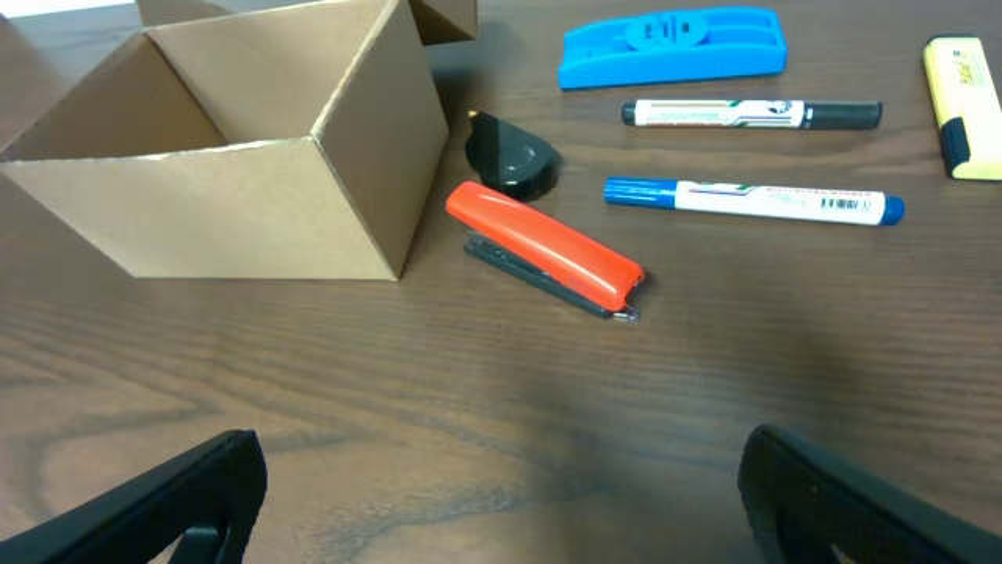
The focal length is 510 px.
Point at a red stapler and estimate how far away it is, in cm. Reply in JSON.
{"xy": [547, 248], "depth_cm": 23.4}
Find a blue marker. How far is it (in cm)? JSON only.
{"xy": [752, 199], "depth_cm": 25.3}
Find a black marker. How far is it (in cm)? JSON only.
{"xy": [752, 115], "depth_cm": 29.2}
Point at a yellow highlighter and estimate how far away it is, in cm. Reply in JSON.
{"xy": [963, 127], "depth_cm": 25.4}
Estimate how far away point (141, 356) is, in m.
0.289
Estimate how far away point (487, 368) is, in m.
0.240
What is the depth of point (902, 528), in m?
0.060
